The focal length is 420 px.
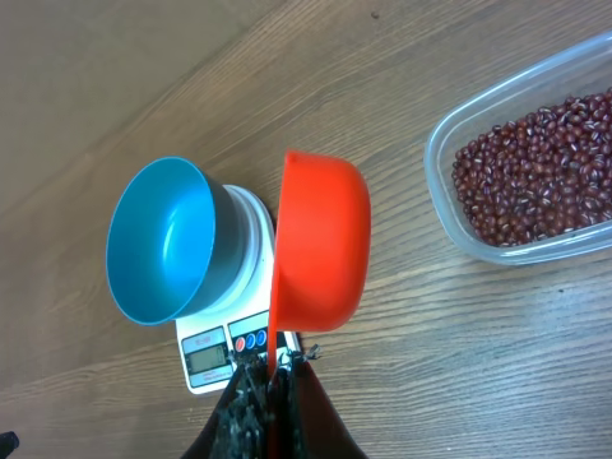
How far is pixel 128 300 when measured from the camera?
42.0 cm

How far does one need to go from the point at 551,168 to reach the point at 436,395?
0.623ft

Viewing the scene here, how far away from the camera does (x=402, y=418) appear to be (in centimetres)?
34.5

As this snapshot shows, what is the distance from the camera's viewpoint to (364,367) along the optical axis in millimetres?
371

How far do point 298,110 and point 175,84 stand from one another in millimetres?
247

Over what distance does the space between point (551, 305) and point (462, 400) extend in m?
0.098

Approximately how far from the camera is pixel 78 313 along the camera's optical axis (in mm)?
632

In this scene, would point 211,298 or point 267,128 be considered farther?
point 267,128

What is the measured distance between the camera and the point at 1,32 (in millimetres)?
478

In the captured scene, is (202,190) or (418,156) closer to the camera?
(418,156)

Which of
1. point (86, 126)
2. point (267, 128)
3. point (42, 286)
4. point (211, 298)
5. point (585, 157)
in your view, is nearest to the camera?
point (585, 157)

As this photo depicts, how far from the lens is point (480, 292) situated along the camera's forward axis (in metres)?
0.332

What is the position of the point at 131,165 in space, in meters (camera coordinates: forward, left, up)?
(0.630, 0.271, 0.100)

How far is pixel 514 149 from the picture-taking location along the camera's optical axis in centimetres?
29.8

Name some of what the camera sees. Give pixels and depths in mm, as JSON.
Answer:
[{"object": "orange-red scoop", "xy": [320, 242], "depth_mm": 94}, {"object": "dark red-brown beans", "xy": [576, 161], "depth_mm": 276}]

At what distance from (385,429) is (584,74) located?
301mm

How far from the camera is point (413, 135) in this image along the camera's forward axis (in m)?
0.387

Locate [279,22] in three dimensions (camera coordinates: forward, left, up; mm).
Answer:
(513, 33, 259)
